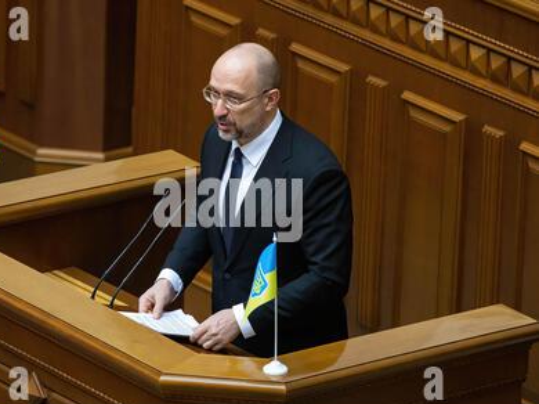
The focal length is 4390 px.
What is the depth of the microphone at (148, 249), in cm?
1187.1
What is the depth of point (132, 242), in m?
12.04
